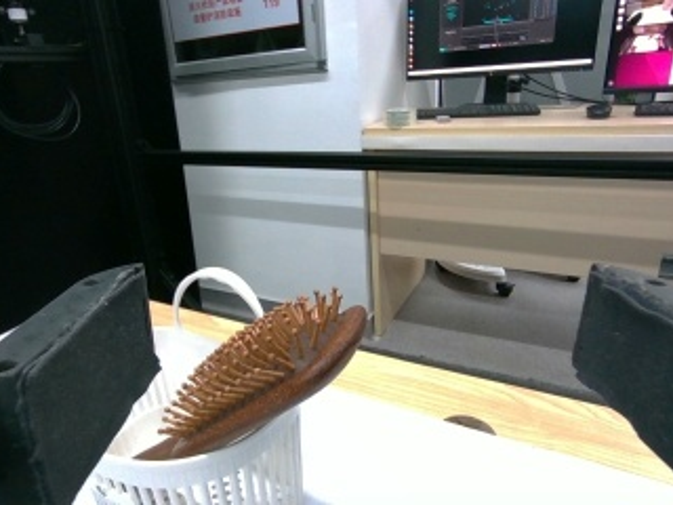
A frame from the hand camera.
Q1. How far does the camera sit from the brown wooden hairbrush near <280, 360>? Tell me briefly.
A1. 20.8 cm.

Q2. The brown wooden hairbrush near <280, 360> length? Answer in a sentence.
A2. I'd say 12.6 cm.

Q3. Report the depth value at the basket near <249, 472>. Answer in a sentence.
A3. The camera is 24.9 cm from the basket near <249, 472>.

